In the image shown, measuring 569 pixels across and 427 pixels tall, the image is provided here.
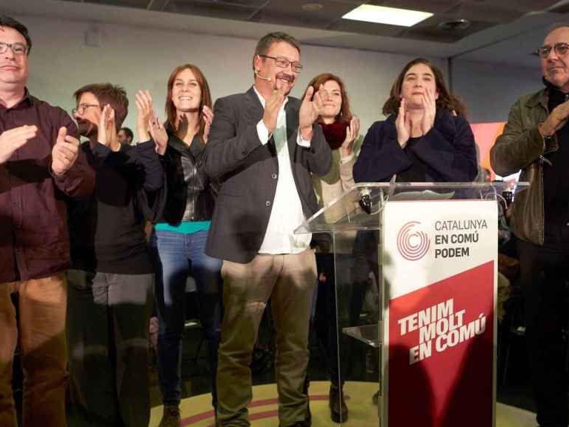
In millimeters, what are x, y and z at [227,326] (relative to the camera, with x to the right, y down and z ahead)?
(-244, 488, 2392)

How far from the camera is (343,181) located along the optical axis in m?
3.35

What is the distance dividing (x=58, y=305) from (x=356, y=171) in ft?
4.54

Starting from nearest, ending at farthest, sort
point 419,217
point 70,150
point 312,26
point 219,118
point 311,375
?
point 419,217 → point 70,150 → point 219,118 → point 311,375 → point 312,26

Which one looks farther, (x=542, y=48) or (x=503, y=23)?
(x=503, y=23)

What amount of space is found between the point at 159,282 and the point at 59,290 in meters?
1.06

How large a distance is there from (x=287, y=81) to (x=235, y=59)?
603cm

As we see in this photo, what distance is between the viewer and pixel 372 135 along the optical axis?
103 inches

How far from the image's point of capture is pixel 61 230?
2.08 m

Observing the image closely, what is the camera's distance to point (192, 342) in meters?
4.96

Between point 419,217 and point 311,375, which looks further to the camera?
point 311,375

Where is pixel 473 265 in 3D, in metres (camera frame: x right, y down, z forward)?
(0.58, 0.16, 1.70)

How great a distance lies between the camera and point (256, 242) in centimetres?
238

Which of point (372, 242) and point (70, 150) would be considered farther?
point (70, 150)

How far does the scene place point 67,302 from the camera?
2.64 metres

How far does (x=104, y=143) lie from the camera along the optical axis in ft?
8.65

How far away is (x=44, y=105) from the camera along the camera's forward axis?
7.06 feet

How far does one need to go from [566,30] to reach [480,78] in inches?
310

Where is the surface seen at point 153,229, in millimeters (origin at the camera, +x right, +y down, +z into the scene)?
(-888, 108, 3765)

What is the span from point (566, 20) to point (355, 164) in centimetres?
631

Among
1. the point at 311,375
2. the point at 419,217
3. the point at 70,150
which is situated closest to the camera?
the point at 419,217

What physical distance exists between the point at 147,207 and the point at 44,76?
5318mm

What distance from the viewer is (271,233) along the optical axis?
2.42 metres
